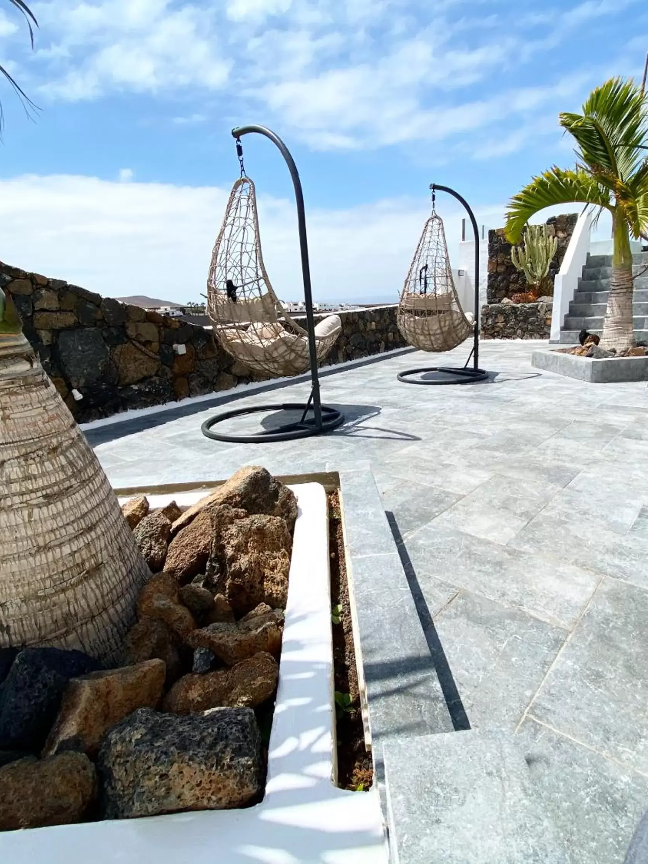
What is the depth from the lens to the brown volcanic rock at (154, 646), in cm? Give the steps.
Edge pixels: (139, 618), (170, 682)
Real span parallel to the image plane ≈ 16.9 cm
Apparent span = √((170 − 139)² + (682 − 618)²) = 71 px
Focal length ≈ 490 px
Distance = focal length × real span ÷ apparent span = 490 × 16.9 ÷ 71 = 116.6 cm
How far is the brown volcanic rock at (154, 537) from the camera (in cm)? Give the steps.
Edge pixels: (156, 509), (156, 572)
Real span parallel to the image plane ≈ 20.8 cm
Apparent span = 572 − 509 = 63 px
Distance = focal length × real span ÷ apparent span = 490 × 20.8 ÷ 63 = 161.8 cm
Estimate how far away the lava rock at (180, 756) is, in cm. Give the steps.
Edge pixels: (97, 767), (264, 752)
Real span parallel to the image plane ≈ 28.5 cm
Apparent span = √((264 − 97)² + (767 − 752)²) = 168 px
Distance = focal length × real span ÷ apparent span = 490 × 28.5 ÷ 168 = 83.1 cm
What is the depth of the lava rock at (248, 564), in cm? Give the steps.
Edge pixels: (247, 515), (247, 612)
Real span parallel to the image plane ≈ 29.2 cm
Apparent span = 612 − 515 = 97 px
Distance = focal length × real span ÷ apparent span = 490 × 29.2 ÷ 97 = 147.5 cm
